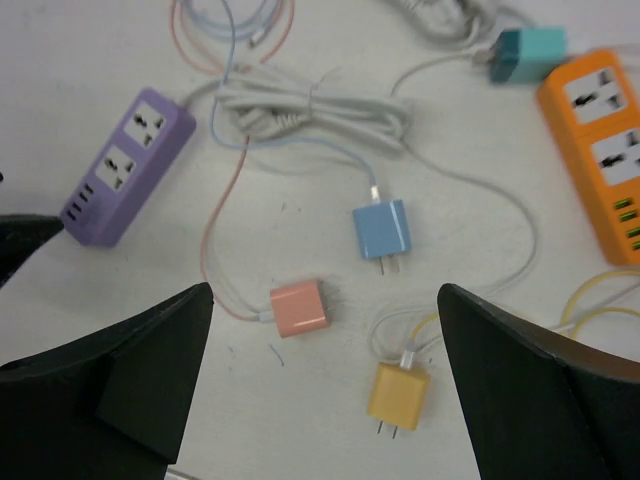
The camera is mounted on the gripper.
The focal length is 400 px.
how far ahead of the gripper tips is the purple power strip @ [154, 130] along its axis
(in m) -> Measured along the approach axis, the fingertips are short of the purple power strip @ [154, 130] by 0.23 m.
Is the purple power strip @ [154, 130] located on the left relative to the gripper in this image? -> Yes.
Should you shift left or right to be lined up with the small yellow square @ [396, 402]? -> In this image, the small yellow square @ [396, 402] sits on the gripper's right.
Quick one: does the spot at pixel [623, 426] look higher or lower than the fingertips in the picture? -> The spot at pixel [623, 426] is lower in the picture.
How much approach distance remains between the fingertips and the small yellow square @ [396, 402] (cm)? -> The remaining forward travel before the fingers are even with the small yellow square @ [396, 402] is 2 cm.
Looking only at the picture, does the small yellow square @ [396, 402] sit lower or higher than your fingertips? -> In the picture, the small yellow square @ [396, 402] appears lower than the fingertips.
